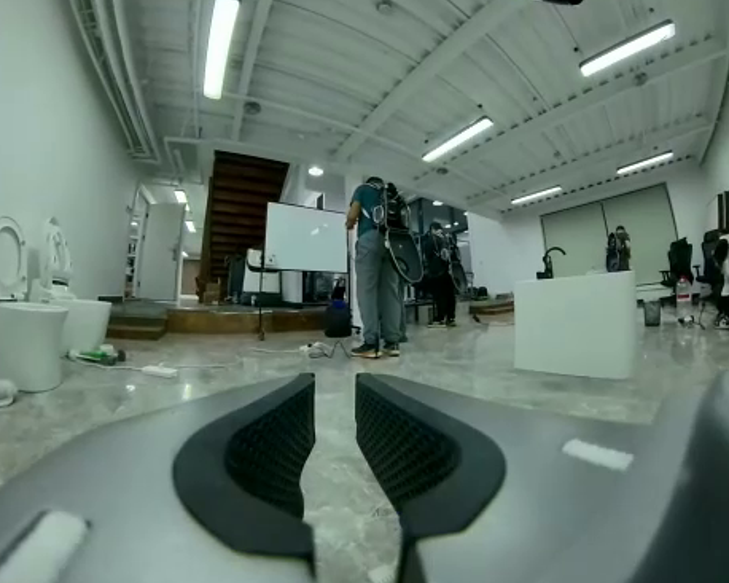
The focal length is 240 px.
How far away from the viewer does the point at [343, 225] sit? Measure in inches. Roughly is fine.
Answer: 128in.
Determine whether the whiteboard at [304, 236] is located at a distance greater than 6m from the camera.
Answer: No.
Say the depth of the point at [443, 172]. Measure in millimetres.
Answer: 3608mm.
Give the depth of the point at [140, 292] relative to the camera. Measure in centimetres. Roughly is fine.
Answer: 334cm.
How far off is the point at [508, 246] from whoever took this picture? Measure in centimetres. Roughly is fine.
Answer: 583cm.
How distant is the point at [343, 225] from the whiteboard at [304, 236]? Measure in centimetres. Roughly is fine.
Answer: 61cm.
